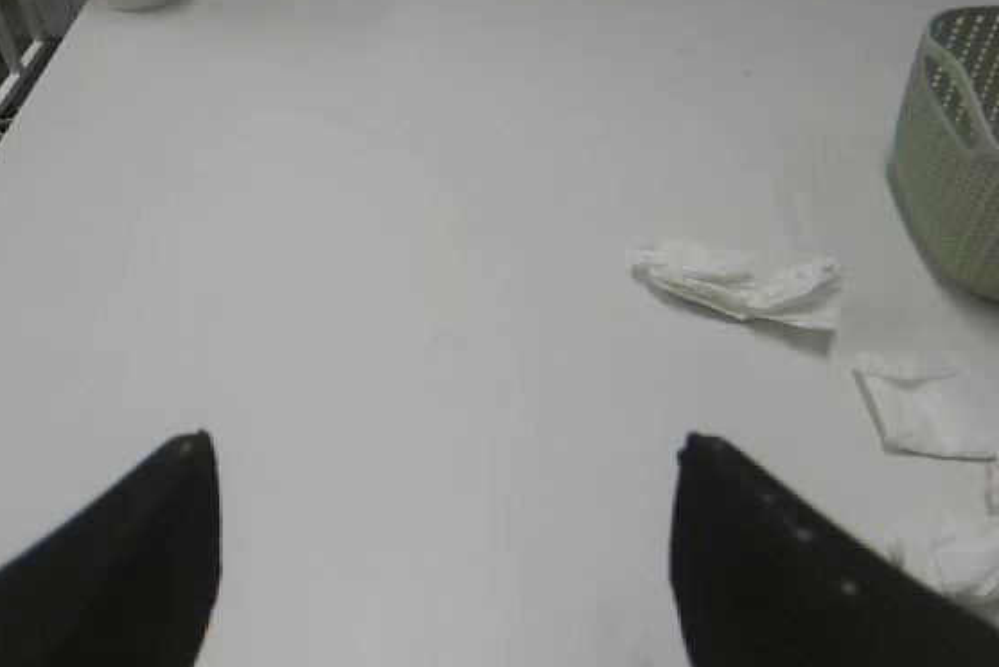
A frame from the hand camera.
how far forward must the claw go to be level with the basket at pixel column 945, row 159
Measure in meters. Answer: 0.339 meters from the fingertips.
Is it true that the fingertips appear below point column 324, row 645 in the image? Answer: No.
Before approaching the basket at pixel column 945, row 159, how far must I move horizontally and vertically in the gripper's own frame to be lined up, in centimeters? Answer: You'd move 25.6 centimeters to the right and 3.4 centimeters down.
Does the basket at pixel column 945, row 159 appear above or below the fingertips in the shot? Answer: In the shot, the basket at pixel column 945, row 159 is above the fingertips.
